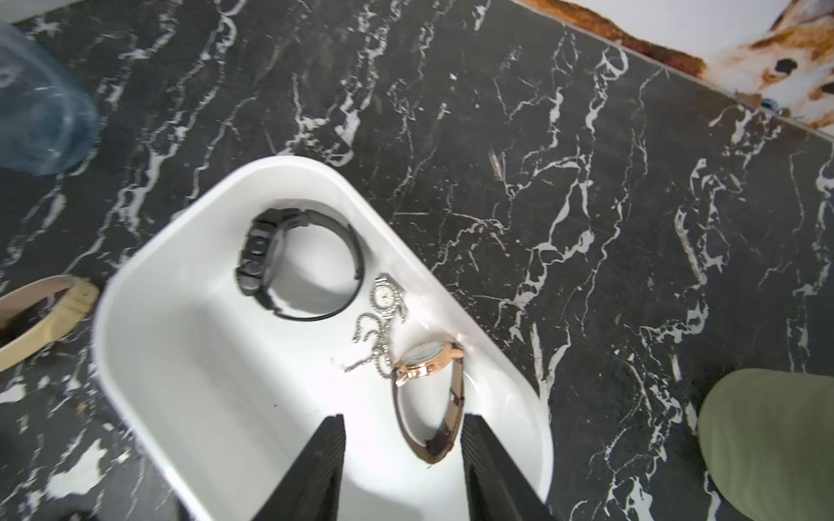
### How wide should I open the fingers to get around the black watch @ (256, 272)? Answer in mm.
84 millimetres

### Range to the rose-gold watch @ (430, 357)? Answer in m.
0.197 metres

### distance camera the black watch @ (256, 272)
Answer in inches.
7.1 inches

